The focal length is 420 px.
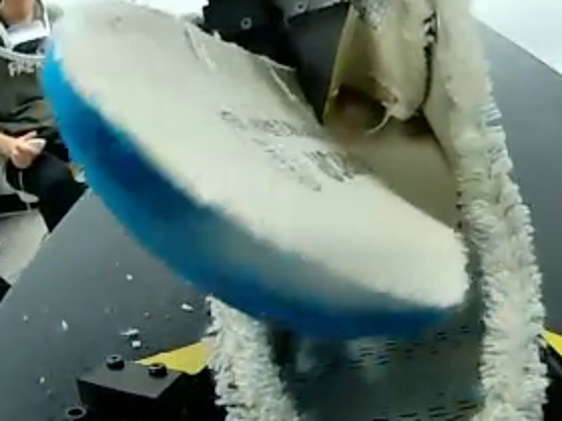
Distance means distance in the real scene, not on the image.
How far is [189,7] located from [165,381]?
161.6 centimetres

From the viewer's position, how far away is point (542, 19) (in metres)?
0.33

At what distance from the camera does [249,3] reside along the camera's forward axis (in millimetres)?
127

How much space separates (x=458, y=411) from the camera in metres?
0.10

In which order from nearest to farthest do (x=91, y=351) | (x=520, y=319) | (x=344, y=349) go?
(x=520, y=319) → (x=344, y=349) → (x=91, y=351)

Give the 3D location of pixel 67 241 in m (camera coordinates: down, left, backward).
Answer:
(0.018, 0.126, -0.225)

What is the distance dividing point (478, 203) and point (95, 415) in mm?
95

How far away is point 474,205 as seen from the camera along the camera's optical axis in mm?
85

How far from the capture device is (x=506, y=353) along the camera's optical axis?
0.07 metres

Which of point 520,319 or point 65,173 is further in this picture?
point 65,173

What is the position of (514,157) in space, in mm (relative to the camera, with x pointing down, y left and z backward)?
(-30, -128, -208)

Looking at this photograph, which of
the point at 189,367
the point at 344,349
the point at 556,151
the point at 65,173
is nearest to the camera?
the point at 189,367

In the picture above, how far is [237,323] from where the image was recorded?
0.09 m

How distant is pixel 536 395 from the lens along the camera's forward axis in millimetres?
62

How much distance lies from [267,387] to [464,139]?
2.67 inches

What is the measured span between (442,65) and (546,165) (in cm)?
14.3

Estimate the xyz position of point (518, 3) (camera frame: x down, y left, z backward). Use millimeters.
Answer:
(-239, -257, -382)

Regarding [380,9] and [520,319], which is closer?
[520,319]

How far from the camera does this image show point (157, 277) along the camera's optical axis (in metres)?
0.18

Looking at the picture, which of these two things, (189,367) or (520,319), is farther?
(189,367)

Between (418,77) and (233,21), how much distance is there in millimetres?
65

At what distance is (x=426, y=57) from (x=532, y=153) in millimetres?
149

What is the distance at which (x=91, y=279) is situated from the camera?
0.19 meters
